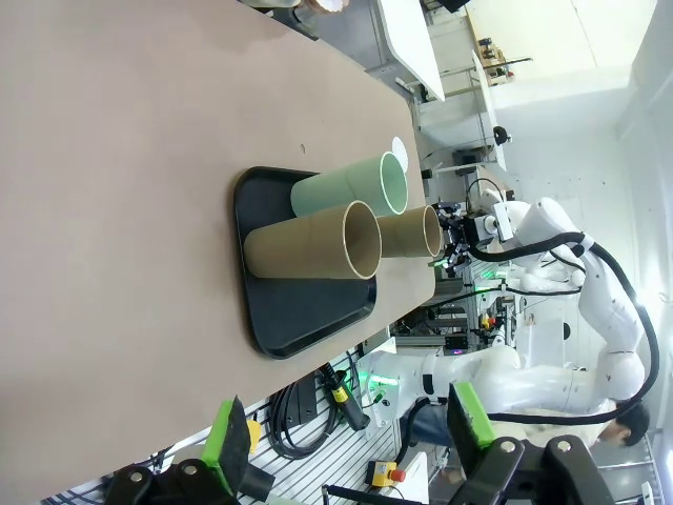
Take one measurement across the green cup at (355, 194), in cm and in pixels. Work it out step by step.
Real size ≈ 16.8 cm
Edges: (296, 214), (404, 179)
Apparent size = √((404 − 296)² + (214 − 179)²) = 114 px
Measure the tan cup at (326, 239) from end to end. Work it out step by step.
Real size ≈ 16.9 cm
Edges: (245, 239), (380, 239)
Apparent size = 380 − 245 = 135 px
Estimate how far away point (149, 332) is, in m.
0.355
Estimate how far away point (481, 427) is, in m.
0.103
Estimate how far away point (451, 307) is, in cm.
265.9
